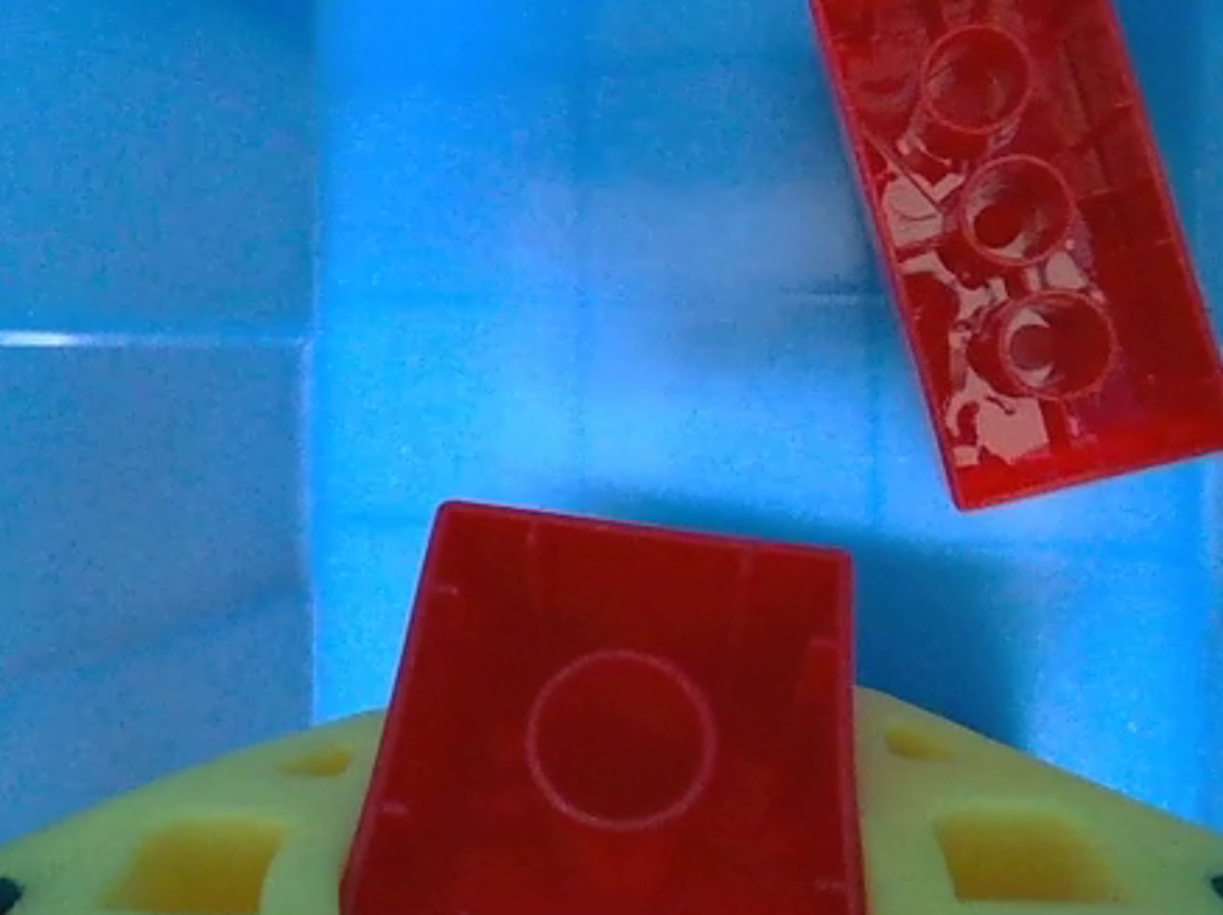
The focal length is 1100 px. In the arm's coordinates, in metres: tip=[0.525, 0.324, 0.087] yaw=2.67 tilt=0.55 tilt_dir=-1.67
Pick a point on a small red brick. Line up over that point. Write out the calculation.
Small red brick: pixel (614, 748)
Spot straight below the gripper: (605, 759)
Offset right in the image ≈ 0.004 m
Offset up in the image ≈ 0.005 m
Image right, in the arm's axes = (cos(yaw), sin(yaw)) = (cos(2.67), sin(2.67)) = (-0.891, 0.454)
Image up, in the arm's axes = (-sin(yaw), cos(yaw)) = (-0.454, -0.891)
Move = offset right * image right + offset up * image up = 0.004 * (-0.891, 0.454) + 0.005 * (-0.454, -0.891) = (-0.006, -0.003) m
New position = tip + move = (0.525, 0.324) + (-0.006, -0.003) = (0.519, 0.321) m
Distance to move = sqrt((-0.006)^2 + (-0.003)^2) = 0.007 m
Lined up to begin with (within 0.02 m)? 0.007 < 0.02, so yes
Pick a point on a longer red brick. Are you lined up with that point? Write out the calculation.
Longer red brick: pixel (1025, 208)
Spot straight below the gripper: (605, 759)
Offset right in the image ≈ 0.041 m
Offset up in the image ≈ 0.052 m
Image right, in the arm's axes = (cos(yaw), sin(yaw)) = (cos(2.67), sin(2.67)) = (-0.891, 0.454)
Image up, in the arm's axes = (-sin(yaw), cos(yaw)) = (-0.454, -0.891)
Move = offset right * image right + offset up * image up = 0.041 * (-0.891, 0.454) + 0.052 * (-0.454, -0.891) = (-0.060, -0.028) m
New position = tip + move = (0.525, 0.324) + (-0.060, -0.028) = (0.465, 0.296) m
Distance to move = sqrt((-0.060)^2 + (-0.028)^2) = 0.066 m
Lined up (within 0.02 m)? 0.066 >= 0.02, so no
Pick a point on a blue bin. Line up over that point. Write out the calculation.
Blue bin: pixel (530, 230)
Spot straight below the gripper: (605, 759)
Offset right in the image ≈ -0.024 m
Offset up in the image ≈ 0.055 m
Image right, in the arm's axes = (cos(yaw), sin(yaw)) = (cos(2.67), sin(2.67)) = (-0.891, 0.454)
Image up, in the arm's axes = (-sin(yaw), cos(yaw)) = (-0.454, -0.891)
Move = offset right * image right + offset up * image up = -0.024 * (-0.891, 0.454) + 0.055 * (-0.454, -0.891) = (-0.004, -0.060) m
New position = tip + move = (0.525, 0.324) + (-0.004, -0.060) = (0.521, 0.264) m
Distance to move = sqrt((-0.004)^2 + (-0.060)^2) = 0.060 m
Lined up to begin with (within 0.02 m)? 0.060 >= 0.02, so no
